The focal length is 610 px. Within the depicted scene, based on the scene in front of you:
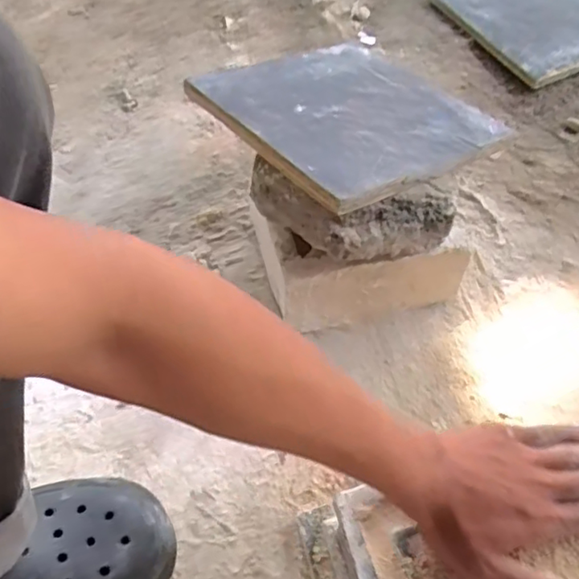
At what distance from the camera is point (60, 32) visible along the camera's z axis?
96.1 cm

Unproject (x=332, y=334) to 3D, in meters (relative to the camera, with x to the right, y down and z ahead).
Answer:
(0.047, 0.048, 0.663)

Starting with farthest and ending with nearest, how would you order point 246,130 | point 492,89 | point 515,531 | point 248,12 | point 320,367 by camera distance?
point 248,12 > point 492,89 > point 246,130 > point 515,531 > point 320,367

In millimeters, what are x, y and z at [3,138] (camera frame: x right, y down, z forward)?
(-121, -64, 260)

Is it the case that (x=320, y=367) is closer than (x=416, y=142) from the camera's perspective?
Yes

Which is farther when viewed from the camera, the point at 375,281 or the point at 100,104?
the point at 100,104

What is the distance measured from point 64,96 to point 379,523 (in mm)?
729

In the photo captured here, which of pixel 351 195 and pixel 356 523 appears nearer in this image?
pixel 356 523

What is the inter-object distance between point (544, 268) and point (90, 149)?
1.940 ft

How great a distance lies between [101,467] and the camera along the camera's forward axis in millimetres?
573

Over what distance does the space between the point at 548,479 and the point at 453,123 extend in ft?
1.215

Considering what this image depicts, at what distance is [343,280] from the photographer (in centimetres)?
60.1

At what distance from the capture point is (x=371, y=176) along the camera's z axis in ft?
1.775

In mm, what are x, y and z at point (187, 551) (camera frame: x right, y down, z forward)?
(-90, 231, 540)

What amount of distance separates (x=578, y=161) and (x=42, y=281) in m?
0.774

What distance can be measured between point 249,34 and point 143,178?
323mm

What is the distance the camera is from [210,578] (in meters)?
0.533

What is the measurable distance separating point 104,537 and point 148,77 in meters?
0.653

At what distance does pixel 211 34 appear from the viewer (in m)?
0.937

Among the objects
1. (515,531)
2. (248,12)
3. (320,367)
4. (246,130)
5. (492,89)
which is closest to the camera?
(320,367)

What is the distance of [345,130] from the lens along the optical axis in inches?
23.48

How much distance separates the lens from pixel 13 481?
0.397 metres

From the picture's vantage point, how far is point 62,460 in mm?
579
